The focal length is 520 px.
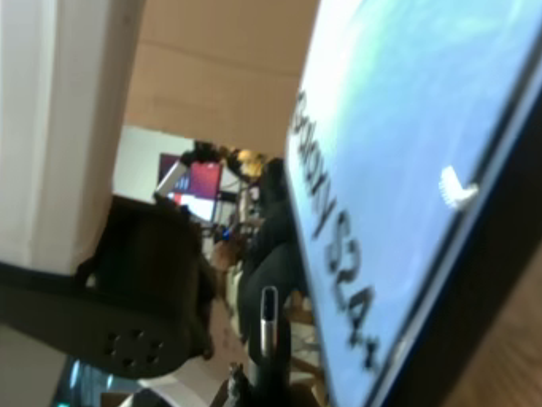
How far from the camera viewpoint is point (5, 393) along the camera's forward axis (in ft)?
13.44

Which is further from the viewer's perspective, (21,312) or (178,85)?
(178,85)

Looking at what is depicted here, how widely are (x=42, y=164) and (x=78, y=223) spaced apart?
1.37 inches

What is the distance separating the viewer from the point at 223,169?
3.31m

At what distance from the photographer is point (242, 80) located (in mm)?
862

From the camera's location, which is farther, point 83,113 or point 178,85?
point 178,85

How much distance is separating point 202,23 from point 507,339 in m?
0.64

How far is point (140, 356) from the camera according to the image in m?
0.29

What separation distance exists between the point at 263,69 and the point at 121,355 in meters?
0.64

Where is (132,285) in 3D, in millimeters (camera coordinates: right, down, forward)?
(-74, 44, 276)

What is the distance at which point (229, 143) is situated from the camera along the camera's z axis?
0.92 m

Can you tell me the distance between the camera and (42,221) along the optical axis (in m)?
0.25

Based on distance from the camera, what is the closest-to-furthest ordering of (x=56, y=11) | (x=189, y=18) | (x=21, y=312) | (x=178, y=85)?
(x=56, y=11), (x=21, y=312), (x=189, y=18), (x=178, y=85)

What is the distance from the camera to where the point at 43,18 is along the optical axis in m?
0.19

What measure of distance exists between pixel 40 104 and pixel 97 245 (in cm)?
9.9

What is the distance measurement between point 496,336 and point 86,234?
328mm

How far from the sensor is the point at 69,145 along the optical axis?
0.741 ft

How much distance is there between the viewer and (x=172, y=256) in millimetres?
302

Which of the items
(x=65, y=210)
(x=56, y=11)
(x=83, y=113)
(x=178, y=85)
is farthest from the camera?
(x=178, y=85)

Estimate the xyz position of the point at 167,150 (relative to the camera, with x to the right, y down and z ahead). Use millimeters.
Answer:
(-683, -351, 3455)

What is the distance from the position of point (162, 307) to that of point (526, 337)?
272 mm

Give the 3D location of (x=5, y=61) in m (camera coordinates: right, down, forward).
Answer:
(-0.103, -0.055, 0.203)
